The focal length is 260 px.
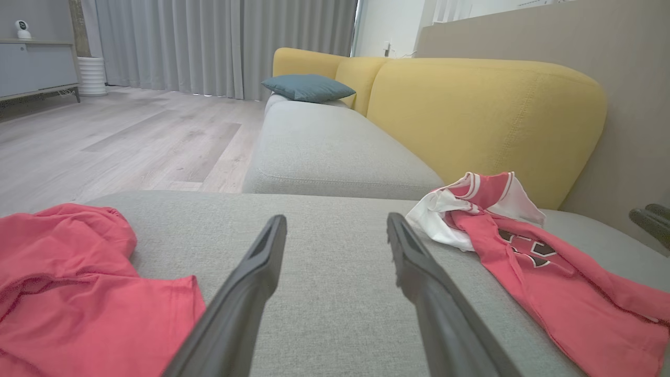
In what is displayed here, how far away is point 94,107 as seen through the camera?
2.107 meters

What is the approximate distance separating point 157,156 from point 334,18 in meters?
2.875

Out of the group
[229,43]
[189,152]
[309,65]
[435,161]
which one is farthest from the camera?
[229,43]

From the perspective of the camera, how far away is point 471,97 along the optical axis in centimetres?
71.3

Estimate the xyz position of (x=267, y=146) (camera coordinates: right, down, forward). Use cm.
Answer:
(-19.6, -15.3, 73.6)

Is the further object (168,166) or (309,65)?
(309,65)

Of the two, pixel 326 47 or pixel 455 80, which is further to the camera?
pixel 326 47

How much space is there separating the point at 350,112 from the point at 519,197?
3.833 ft

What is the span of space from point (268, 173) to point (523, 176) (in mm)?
637

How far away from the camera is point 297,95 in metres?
1.535

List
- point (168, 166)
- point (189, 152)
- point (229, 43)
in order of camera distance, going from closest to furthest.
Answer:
1. point (168, 166)
2. point (189, 152)
3. point (229, 43)

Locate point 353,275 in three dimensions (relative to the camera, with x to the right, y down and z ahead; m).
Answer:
(0.020, 0.082, 0.280)

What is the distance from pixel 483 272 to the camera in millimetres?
311

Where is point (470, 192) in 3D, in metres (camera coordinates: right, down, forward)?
(0.183, -0.010, 0.346)

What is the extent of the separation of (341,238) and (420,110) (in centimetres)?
81.2

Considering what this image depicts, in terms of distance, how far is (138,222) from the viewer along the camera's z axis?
32.5 centimetres

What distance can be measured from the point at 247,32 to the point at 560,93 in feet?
11.472

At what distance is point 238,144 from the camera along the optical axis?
175.7 cm

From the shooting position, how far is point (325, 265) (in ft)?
0.944

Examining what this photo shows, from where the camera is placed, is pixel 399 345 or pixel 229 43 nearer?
pixel 399 345

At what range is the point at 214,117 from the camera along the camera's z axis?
236.0 cm

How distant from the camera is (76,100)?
7.354 feet

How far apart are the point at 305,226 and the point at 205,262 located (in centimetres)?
13.2
